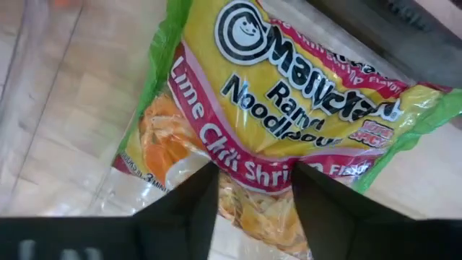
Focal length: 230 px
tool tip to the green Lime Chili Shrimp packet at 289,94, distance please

My estimate: 0.040 m.

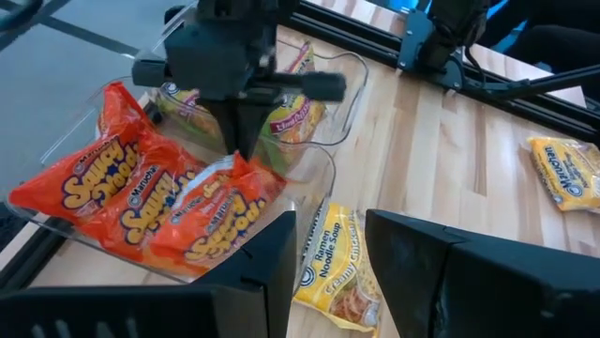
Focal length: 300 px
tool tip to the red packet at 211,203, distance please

My estimate: 0.192 m.

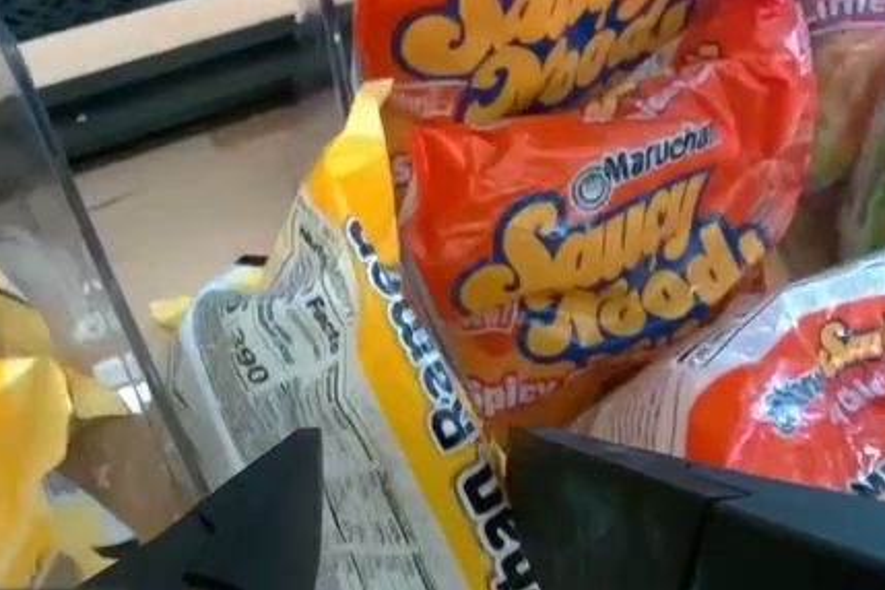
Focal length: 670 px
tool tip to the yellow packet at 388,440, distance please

My estimate: 0.005 m.

